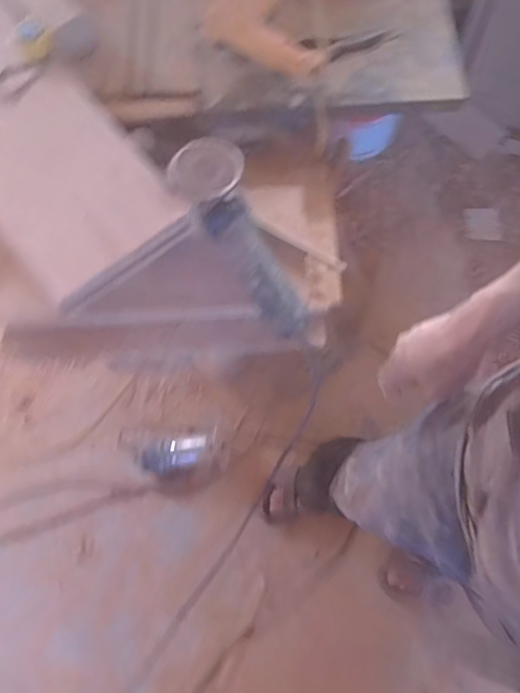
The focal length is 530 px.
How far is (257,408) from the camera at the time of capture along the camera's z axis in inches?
54.20

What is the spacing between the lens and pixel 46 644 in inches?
46.76

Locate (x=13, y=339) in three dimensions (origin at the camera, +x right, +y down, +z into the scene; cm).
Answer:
(-35.2, -1.2, 77.1)

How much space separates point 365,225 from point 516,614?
115.3 cm

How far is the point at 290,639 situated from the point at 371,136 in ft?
4.215

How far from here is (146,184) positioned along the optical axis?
70.0cm

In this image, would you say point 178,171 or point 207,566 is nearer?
point 178,171

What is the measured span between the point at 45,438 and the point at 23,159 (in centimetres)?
84.0

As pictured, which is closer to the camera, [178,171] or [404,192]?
[178,171]

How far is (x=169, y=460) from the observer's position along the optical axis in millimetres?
1268

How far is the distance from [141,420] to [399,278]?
79.5 cm

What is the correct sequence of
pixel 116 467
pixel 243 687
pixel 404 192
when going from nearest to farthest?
pixel 243 687, pixel 116 467, pixel 404 192

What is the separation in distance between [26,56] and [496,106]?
4.334 feet

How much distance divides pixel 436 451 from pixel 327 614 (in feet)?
2.775

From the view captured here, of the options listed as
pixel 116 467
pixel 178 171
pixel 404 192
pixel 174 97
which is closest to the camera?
pixel 178 171

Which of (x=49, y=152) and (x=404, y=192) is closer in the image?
(x=49, y=152)

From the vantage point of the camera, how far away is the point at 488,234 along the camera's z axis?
1504 mm

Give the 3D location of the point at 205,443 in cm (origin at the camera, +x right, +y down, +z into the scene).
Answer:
(-12.8, 22.7, 127.5)

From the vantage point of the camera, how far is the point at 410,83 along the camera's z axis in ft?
2.587

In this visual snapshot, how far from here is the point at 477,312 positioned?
0.463 m

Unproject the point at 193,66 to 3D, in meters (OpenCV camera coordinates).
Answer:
(-0.108, -0.454, 0.831)

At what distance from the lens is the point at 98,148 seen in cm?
71.5

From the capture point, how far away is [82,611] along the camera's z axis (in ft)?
3.957
